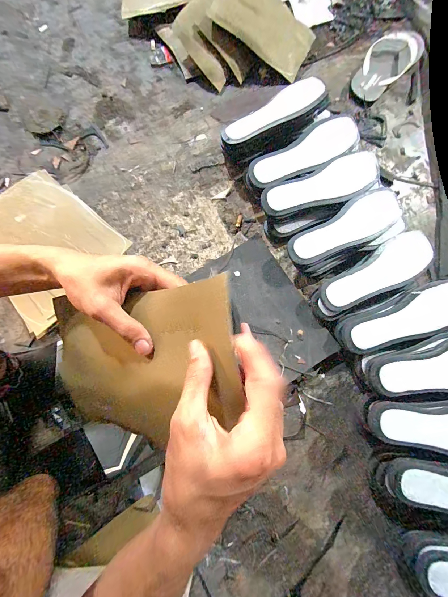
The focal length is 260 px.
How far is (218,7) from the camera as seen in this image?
2.105ft

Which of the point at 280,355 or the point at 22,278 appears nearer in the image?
the point at 22,278

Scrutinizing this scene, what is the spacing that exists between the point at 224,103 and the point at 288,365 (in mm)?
694

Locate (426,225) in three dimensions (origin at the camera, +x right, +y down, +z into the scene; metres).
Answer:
(0.457, -0.164, 0.582)

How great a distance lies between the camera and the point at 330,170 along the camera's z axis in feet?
1.730

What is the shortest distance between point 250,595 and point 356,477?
0.277 metres

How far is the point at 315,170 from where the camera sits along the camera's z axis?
52.9cm

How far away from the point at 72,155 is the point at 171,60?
372 mm

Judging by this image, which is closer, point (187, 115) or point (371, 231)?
point (371, 231)

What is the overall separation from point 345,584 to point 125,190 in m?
0.879

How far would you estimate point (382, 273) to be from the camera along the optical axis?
496mm

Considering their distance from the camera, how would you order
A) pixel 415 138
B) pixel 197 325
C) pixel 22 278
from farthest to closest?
1. pixel 415 138
2. pixel 22 278
3. pixel 197 325

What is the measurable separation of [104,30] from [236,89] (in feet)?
1.367

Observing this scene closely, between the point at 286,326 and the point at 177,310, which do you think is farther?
the point at 286,326

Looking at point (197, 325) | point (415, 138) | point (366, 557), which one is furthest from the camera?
point (415, 138)

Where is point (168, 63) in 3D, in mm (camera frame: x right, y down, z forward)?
(-150, -635, 696)

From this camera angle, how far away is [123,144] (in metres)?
0.660

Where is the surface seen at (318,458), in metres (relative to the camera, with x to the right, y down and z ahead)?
(0.182, 0.307, 0.494)

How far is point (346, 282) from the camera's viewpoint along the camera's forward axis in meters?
0.497

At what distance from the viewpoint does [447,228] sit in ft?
1.916

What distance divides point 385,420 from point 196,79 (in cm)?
91.4

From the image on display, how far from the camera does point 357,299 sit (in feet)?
1.610

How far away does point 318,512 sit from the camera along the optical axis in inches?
18.76
